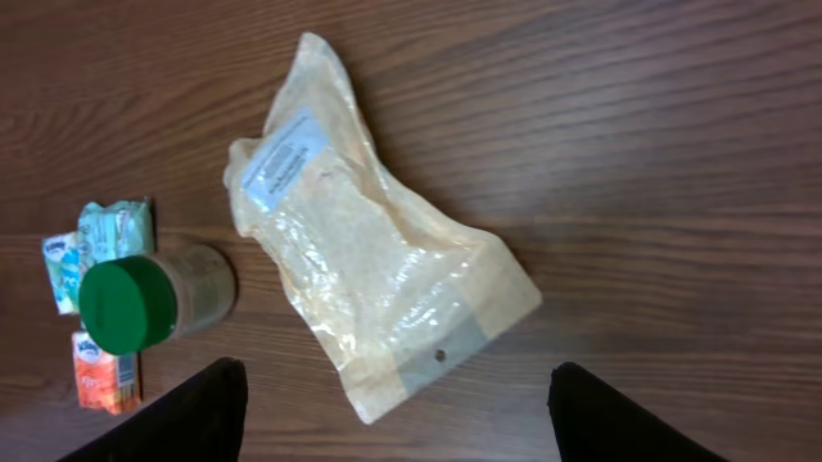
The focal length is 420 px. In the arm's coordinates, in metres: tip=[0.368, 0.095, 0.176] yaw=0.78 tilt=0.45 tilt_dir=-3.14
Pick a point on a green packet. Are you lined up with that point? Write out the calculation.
Green packet: at (116, 230)
Where the gripper would land: (497, 259)
Gap right in the picture ≈ -0.329 m
Gap up in the picture ≈ 0.002 m
Picture right, in the arm's axes = (cos(yaw), sin(yaw)) = (cos(0.78), sin(0.78)) = (0.711, 0.703)
Picture up, in the arm's axes = (-sin(yaw), cos(yaw)) = (-0.703, 0.711)
Move = gap right · picture right + gap up · picture up = -0.329 · (0.711, 0.703) + 0.002 · (-0.703, 0.711) = (-0.235, -0.230) m
New position = tip + move = (0.368, 0.095) + (-0.235, -0.230) = (0.133, -0.135) m
Distance to move = √((-0.235)² + (-0.230)²) = 0.329 m
Lined up (within 0.02 m)? 0.329 ≥ 0.02, so no
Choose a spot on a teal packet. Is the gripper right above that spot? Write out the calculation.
Teal packet: at (61, 254)
Where the gripper would land: (497, 259)
Gap right in the picture ≈ -0.389 m
Gap up in the picture ≈ -0.023 m
Picture right, in the arm's axes = (cos(yaw), sin(yaw)) = (cos(0.78), sin(0.78)) = (0.711, 0.703)
Picture up, in the arm's axes = (-sin(yaw), cos(yaw)) = (-0.703, 0.711)
Move = gap right · picture right + gap up · picture up = -0.389 · (0.711, 0.703) + (-0.023) · (-0.703, 0.711) = (-0.260, -0.290) m
New position = tip + move = (0.368, 0.095) + (-0.260, -0.290) = (0.108, -0.195) m
Distance to move = √((-0.260)² + (-0.290)²) = 0.389 m
Lined up (within 0.02 m)? 0.389 ≥ 0.02, so no
